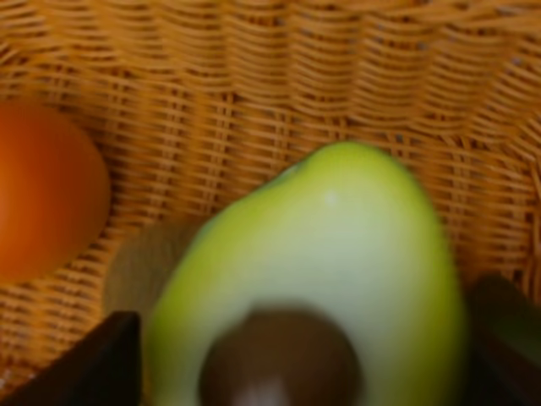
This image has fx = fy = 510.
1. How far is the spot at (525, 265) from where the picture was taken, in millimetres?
244 millimetres.
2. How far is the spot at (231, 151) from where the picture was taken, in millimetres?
240 millimetres.
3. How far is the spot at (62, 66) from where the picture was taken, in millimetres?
237 millimetres.
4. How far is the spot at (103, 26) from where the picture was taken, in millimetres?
213 millimetres.
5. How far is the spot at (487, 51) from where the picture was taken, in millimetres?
195 millimetres.
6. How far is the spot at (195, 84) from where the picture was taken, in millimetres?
238 millimetres.
